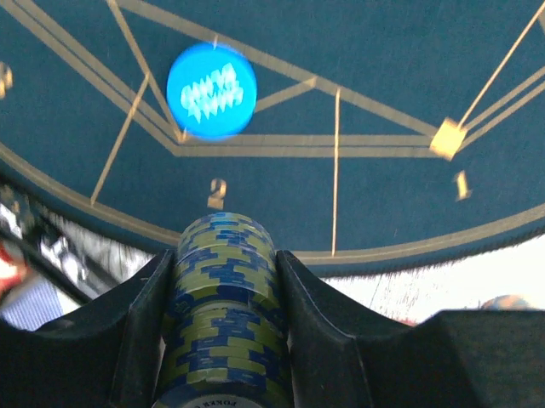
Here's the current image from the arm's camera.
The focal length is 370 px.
Estimate the round blue plastic button disc near (211, 90)'s real width, not how big it looks in the image. [inches] Digits only. Answer: 2.0
Give the depth of the round blue plastic button disc near (211, 90) relative to the camera. [inches] Digits only. Answer: 8.0
